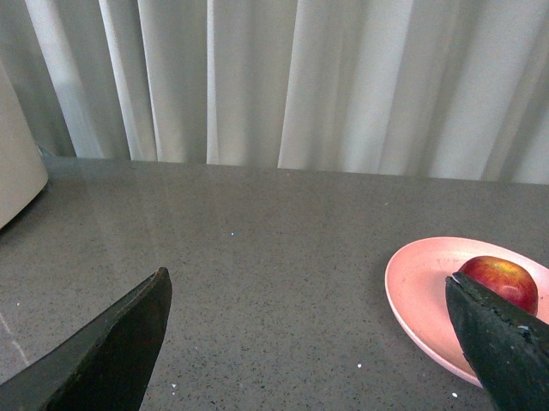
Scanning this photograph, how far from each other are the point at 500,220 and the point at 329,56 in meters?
0.40

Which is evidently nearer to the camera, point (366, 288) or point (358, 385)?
point (358, 385)

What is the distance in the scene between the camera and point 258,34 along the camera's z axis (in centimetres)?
60.1

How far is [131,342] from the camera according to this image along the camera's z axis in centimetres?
7.8

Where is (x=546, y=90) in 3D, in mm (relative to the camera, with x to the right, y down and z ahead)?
(494, -218, 615)

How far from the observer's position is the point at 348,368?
0.34 m

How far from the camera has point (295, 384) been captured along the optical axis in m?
0.33

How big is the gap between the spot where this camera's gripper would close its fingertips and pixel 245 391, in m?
0.27

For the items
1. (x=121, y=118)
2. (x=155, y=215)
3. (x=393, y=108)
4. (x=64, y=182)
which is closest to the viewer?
(x=155, y=215)

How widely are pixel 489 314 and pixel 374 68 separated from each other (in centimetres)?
60.6

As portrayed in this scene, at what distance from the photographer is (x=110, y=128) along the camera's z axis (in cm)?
74.8

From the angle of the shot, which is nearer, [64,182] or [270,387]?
[270,387]

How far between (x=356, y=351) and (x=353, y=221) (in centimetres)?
24.7

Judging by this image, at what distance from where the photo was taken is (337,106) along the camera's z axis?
0.66 meters

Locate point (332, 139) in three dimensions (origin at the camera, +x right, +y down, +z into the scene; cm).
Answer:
(11.9, -14.3, 69.7)

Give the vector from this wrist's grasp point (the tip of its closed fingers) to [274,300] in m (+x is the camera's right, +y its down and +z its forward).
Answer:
(-0.008, 0.088, 0.312)

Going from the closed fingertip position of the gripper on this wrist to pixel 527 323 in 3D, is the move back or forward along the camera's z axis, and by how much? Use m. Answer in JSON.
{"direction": "back", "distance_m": 0.027}

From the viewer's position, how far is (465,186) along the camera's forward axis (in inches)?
26.50

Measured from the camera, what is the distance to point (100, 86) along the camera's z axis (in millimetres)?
695

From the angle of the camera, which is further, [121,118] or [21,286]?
[121,118]

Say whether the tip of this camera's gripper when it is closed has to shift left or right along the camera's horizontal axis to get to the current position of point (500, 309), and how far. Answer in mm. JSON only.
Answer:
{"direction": "right", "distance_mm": 44}

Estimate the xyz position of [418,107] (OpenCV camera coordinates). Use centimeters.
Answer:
(27.1, -19.4, 64.0)

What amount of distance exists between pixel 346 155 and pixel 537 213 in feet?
1.15

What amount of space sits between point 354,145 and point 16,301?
0.60 metres

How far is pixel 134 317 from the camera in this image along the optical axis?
7.9 cm

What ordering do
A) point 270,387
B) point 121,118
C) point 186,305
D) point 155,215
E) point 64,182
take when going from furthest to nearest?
point 121,118, point 64,182, point 155,215, point 186,305, point 270,387

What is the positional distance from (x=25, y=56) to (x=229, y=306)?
67.0 cm
